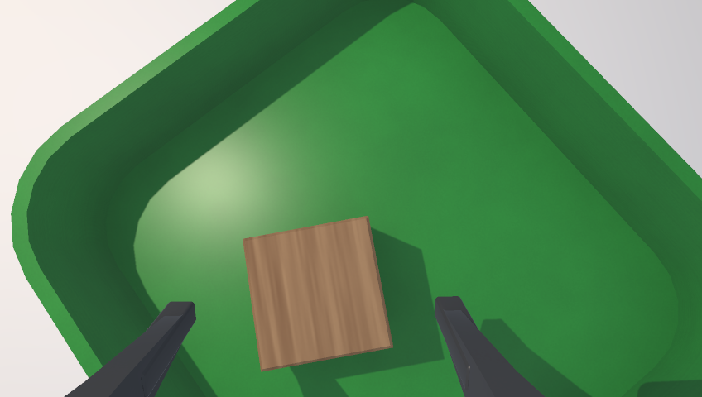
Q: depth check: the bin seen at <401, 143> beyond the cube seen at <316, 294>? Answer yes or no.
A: Yes
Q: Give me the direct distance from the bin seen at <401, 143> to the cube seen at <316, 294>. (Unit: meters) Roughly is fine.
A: Roughly 0.10 meters
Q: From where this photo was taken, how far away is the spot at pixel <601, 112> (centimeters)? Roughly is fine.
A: Roughly 16 centimeters
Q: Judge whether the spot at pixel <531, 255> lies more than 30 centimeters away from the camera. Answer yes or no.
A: No
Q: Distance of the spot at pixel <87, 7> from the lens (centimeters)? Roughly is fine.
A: Roughly 22 centimeters
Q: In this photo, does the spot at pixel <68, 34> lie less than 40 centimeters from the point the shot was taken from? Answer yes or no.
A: Yes
